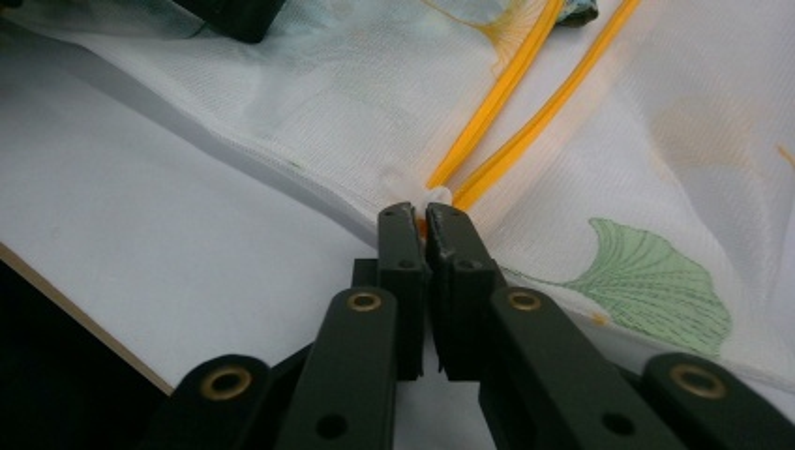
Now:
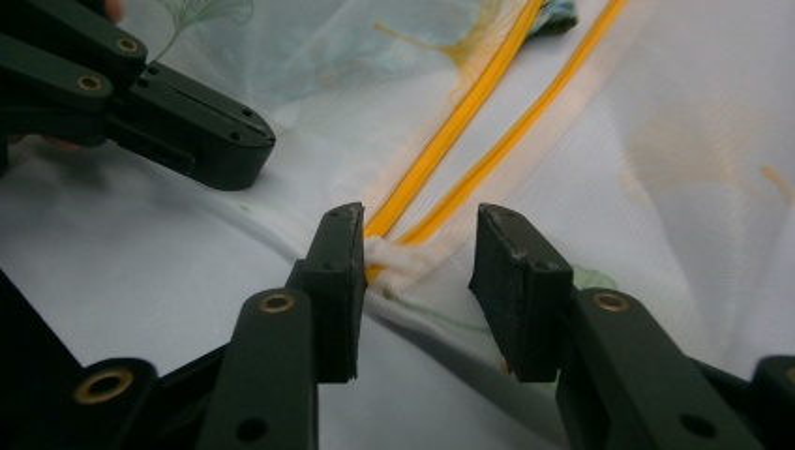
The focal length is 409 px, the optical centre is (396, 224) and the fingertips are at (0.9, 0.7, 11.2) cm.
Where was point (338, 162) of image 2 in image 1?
[386, 124]
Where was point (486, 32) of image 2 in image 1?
[516, 16]
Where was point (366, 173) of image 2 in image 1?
[418, 134]
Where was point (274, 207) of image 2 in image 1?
[325, 165]
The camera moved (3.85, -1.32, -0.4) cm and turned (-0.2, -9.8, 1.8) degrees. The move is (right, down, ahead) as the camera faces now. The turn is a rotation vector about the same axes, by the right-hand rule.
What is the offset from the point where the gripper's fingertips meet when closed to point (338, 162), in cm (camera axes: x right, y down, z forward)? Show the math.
Match in image 1: (386, 124)
Lens distortion: small
With the camera's turn undone = (386, 124) rotated by (0.2, 9.8, -1.8) degrees = (453, 121)
Shift in x = 453 − 338 = 115 px
Pixels from centre = 453 − 396 = 57 px
Depth = (focal length × move right − pixels from centre × move ahead) ÷ shift = (409 × 3.85 − 57 × (-0.4)) ÷ 115 = (1574.65 − (-22.8)) ÷ 115 = 1597.45 ÷ 115 = 13.9 cm
Right of the camera = (x − centre x) × depth ÷ focal length = (338 − 396) × 13.9 ÷ 409 = -2.0 cm
Down from the camera = (y − centre y) × depth ÷ focal length = (162 − 224) × 13.9 ÷ 409 = -2.1 cm
From the fingertips = (right, down, depth) − fingertips = (-2.0, -2.1, 13.9) − (0.9, 0.7, 11.2) = (-2.9, -2.8, 2.7) cm
Between the fingers? no
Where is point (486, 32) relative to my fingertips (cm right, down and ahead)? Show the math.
Match in image 1: (516, 16)
Lens distortion: small
With the camera's turn undone = (516, 16) rotated by (0.2, 9.8, -1.8) degrees = (590, -5)
Shift in x = 590 − 486 = 104 px
Pixels from centre = 590 − 396 = 194 px
Depth = (focal length × move right − pixels from centre × move ahead) ÷ shift = (409 × 3.85 − 194 × (-0.4)) ÷ 104 = (1574.65 − (-77.6)) ÷ 104 = 1652.25 ÷ 104 = 15.9 cm
Right of the camera = (x − centre x) × depth ÷ focal length = (486 − 396) × 15.9 ÷ 409 = 3.5 cm
Down from the camera = (y − centre y) × depth ÷ focal length = (32 − 224) × 15.9 ÷ 409 = -7.5 cm
From the fingertips = (right, down, depth) − fingertips = (3.5, -7.5, 15.9) − (0.9, 0.7, 11.2) = (2.6, -8.2, 4.7) cm
Between the fingers? no
